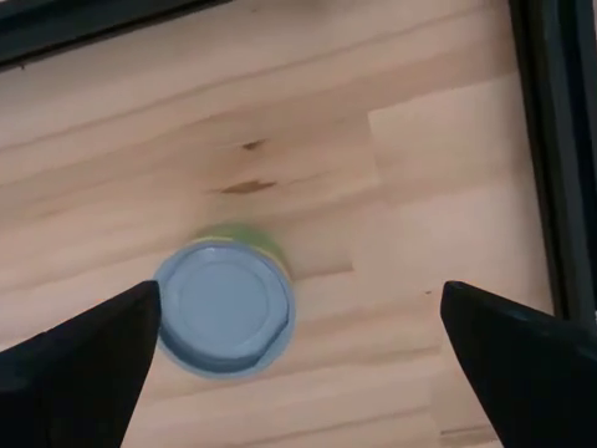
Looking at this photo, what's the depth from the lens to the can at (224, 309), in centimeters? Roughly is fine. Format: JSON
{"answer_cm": 18}

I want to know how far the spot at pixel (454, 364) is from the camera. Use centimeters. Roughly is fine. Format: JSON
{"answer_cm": 22}

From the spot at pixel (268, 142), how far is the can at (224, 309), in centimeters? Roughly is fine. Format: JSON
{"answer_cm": 8}

